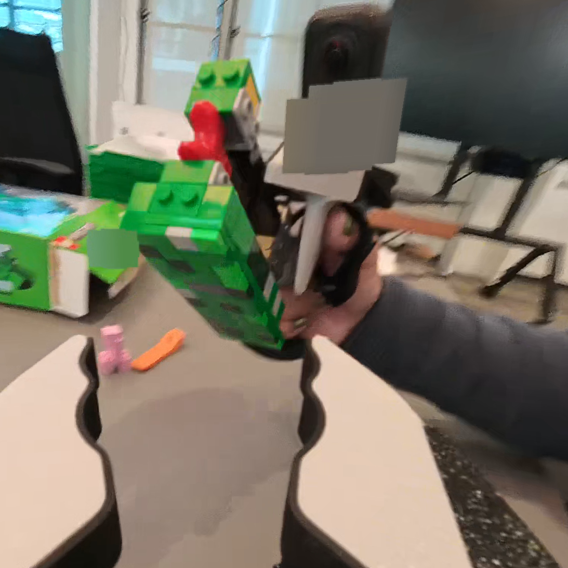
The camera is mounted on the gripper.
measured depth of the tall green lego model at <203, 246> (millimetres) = 124
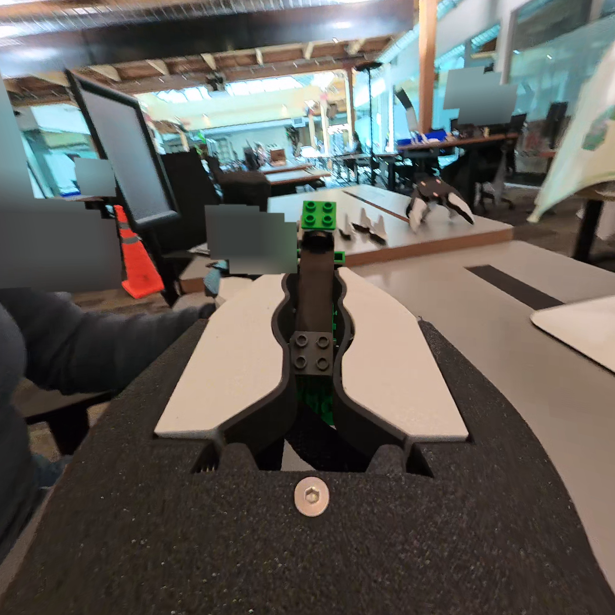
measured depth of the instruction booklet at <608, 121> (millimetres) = 267
